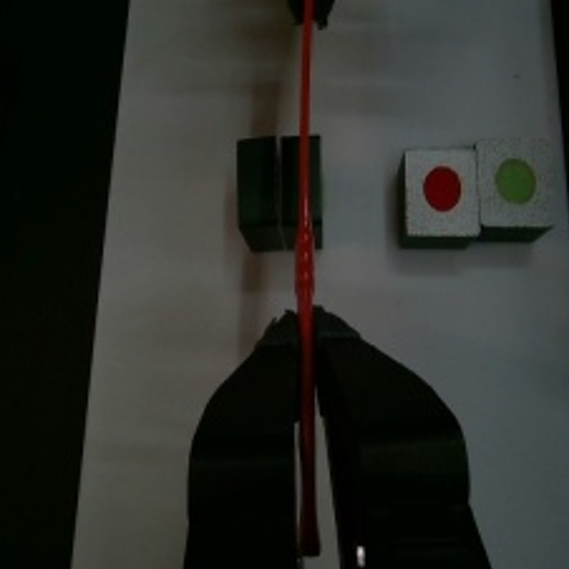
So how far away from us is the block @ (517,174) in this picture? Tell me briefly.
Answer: 179 millimetres or so.
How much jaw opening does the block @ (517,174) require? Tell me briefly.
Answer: 33 millimetres
